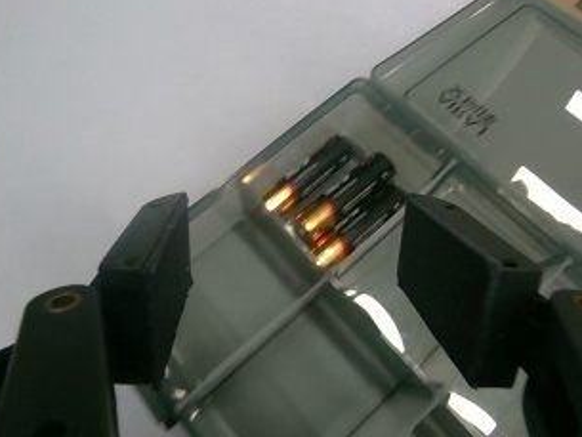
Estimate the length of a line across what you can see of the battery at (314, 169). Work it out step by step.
True size: about 4.8 cm
Opposite edges: (266, 209), (348, 143)
Apparent size = sqrt((348 - 266)^2 + (209 - 143)^2) = 105 px
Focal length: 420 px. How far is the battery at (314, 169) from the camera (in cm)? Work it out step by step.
Depth = focal length * true size / apparent size = 420 * 4.8 / 105 = 19.2 cm
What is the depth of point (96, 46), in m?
0.226
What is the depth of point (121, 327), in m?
0.074
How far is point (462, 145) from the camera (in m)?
0.176
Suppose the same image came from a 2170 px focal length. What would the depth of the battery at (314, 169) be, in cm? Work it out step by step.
Depth = focal length * true size / apparent size = 2170 * 4.8 / 105 = 99.2 cm
